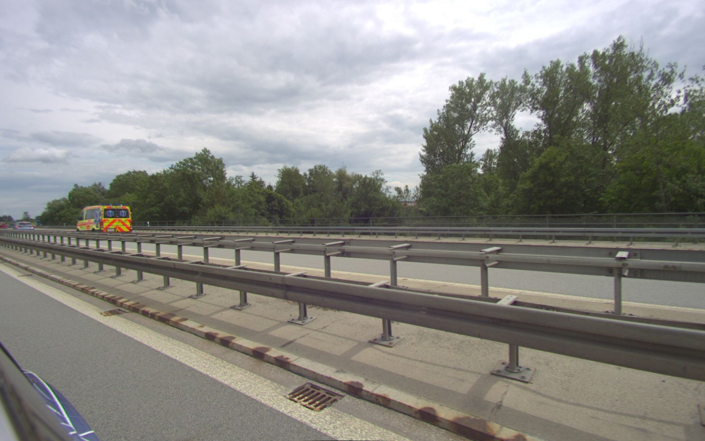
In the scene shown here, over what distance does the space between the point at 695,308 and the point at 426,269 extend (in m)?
4.47

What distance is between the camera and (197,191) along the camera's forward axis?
6741cm

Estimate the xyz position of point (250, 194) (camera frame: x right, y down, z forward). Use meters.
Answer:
(-17.82, -4.32, 67.30)

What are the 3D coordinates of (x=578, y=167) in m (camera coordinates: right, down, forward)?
(21.81, -4.79, 34.51)

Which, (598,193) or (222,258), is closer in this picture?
(222,258)

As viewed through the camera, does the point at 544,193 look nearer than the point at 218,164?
Yes

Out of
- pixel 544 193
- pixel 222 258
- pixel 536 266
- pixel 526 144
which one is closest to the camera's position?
pixel 536 266

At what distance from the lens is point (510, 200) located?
4239 centimetres

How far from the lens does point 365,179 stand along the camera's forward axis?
2754 inches

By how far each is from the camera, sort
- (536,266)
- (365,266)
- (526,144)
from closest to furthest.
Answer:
(536,266)
(365,266)
(526,144)

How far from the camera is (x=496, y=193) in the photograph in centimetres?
4297

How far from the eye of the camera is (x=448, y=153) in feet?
167

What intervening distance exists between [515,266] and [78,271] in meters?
11.3

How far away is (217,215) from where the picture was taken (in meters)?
50.7

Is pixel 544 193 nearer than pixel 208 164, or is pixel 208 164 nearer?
pixel 544 193

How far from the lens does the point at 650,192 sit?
28.7 m

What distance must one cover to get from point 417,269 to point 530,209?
32719mm

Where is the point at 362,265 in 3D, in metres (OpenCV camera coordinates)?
(0.39, 1.10, 8.93)

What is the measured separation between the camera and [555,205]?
34.0 meters

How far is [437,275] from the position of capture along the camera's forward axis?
7.17 metres

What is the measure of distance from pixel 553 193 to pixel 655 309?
107ft

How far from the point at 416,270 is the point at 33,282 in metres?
9.88

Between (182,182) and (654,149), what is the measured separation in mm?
67432
